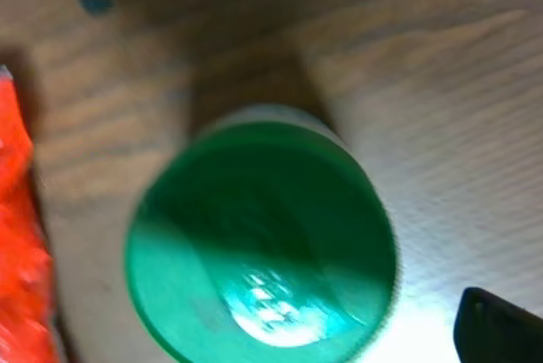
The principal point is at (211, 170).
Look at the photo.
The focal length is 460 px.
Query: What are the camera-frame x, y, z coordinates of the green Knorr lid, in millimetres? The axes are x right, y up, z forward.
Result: (11, -16, 100)
